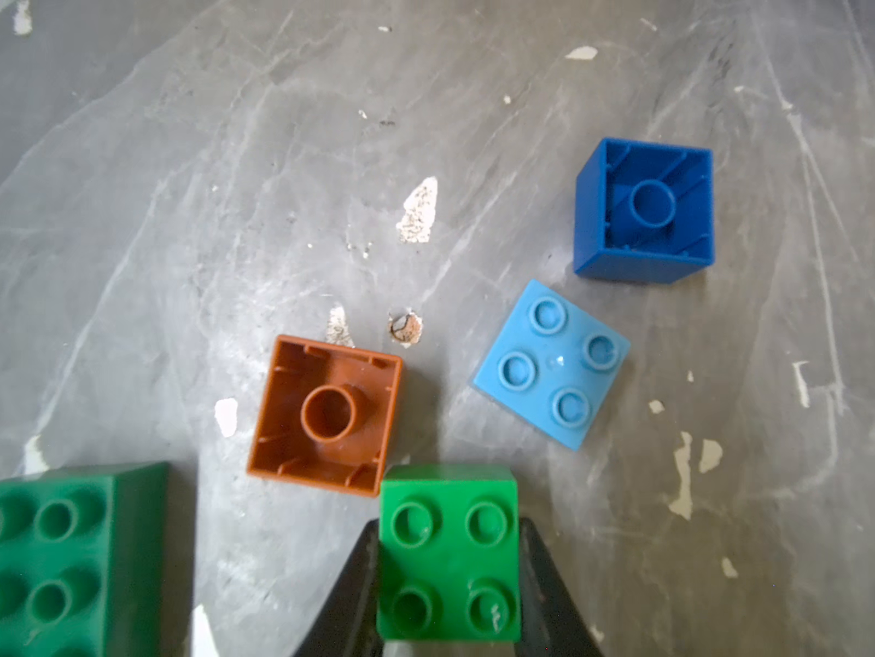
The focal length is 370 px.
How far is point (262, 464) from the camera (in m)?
0.093
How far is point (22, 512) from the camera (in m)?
0.087
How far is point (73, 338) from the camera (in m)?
0.112
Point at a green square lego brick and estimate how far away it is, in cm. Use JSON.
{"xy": [447, 507], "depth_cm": 8.3}
